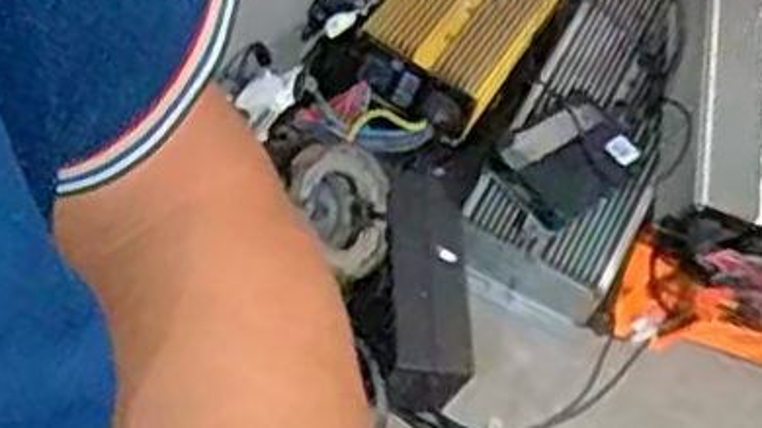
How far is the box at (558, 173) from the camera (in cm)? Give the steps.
Edges: (521, 200), (615, 119)
Physical size ≈ 10.1 cm
Apparent size = √((615 - 521)² + (200 - 119)²) = 124 px
Focal length ≈ 1180 px
Distance = focal length · physical size / apparent size = 1180 · 10.1 / 124 = 96.1 cm
